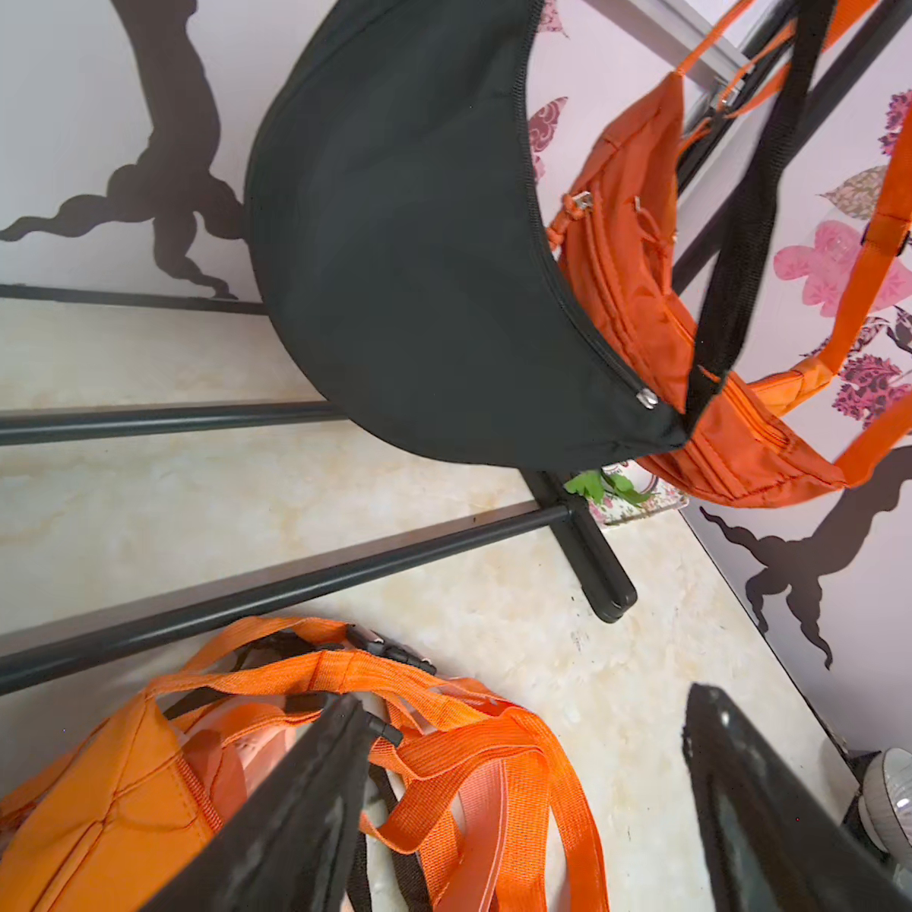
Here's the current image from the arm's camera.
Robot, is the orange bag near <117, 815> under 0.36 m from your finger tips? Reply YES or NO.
YES
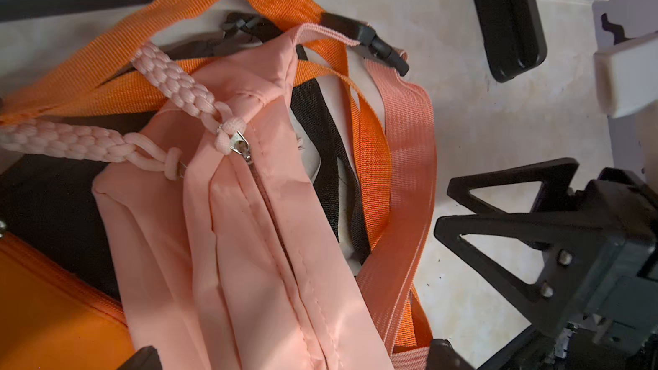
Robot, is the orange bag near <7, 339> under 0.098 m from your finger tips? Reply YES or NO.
NO
